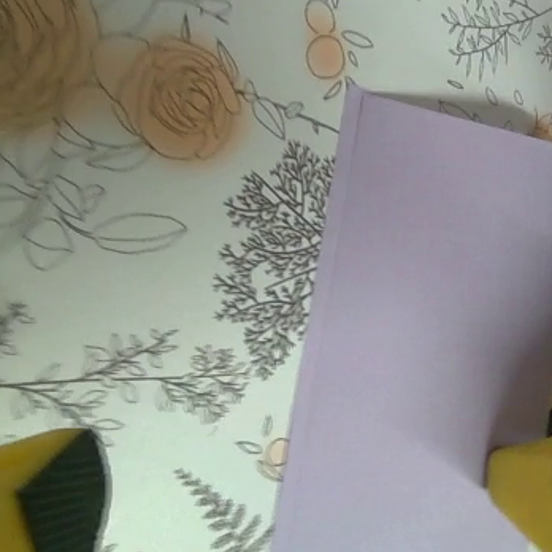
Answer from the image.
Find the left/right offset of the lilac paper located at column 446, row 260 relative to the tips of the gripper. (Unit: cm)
right 3.6 centimetres
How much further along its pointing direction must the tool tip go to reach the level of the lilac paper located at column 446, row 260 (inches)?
3.8 inches
